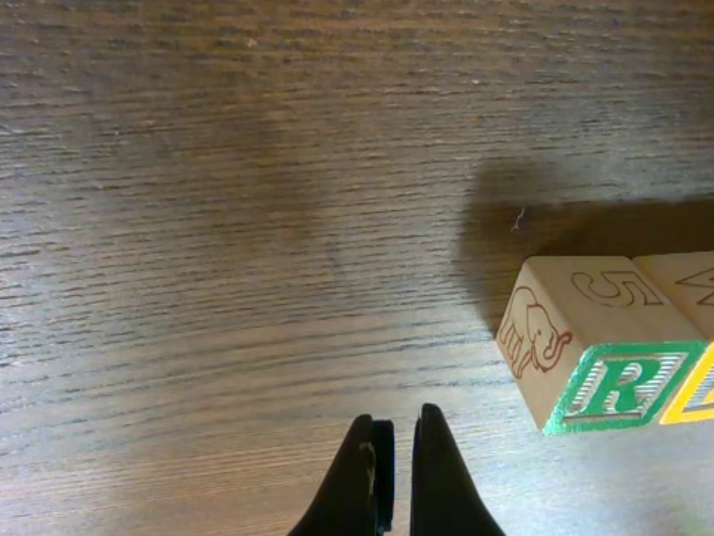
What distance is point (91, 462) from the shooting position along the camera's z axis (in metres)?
0.14

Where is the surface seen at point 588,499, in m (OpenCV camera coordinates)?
(0.101, 0.101, 0.204)

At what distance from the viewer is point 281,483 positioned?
16.1cm

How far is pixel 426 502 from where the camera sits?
6.7 cm

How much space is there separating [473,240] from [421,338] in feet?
0.11

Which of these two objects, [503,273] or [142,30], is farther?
[503,273]

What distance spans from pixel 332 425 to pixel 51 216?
0.09 metres

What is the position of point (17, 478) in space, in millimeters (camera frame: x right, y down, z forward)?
(-96, 59, 140)

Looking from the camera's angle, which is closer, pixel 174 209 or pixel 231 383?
pixel 174 209

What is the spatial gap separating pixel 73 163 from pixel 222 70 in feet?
0.11

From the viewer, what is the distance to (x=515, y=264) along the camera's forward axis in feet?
0.39

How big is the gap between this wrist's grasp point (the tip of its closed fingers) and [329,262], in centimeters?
4.0

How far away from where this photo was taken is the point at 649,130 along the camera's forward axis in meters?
0.10

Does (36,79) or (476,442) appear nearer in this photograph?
(36,79)

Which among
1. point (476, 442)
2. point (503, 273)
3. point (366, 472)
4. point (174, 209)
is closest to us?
point (366, 472)

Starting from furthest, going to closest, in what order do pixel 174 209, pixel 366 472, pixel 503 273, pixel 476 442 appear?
pixel 476 442, pixel 503 273, pixel 174 209, pixel 366 472

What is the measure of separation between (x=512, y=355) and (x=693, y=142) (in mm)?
64

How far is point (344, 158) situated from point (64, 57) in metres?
0.05

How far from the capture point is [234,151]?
0.09 metres

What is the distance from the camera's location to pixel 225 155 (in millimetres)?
92

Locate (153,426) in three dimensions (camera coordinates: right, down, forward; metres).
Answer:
(-0.055, 0.044, 0.135)

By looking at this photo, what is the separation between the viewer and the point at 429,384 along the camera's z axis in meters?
0.14

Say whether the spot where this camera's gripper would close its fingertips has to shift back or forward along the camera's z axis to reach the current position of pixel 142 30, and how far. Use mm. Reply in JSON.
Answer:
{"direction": "back", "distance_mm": 17}

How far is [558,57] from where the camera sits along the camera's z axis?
0.09m

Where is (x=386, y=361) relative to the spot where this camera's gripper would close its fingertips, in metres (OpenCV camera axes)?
(0.004, -0.008, 0.037)

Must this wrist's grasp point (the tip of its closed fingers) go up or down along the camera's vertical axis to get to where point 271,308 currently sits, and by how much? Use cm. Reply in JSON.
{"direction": "up", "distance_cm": 2.4}

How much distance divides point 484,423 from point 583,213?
80mm
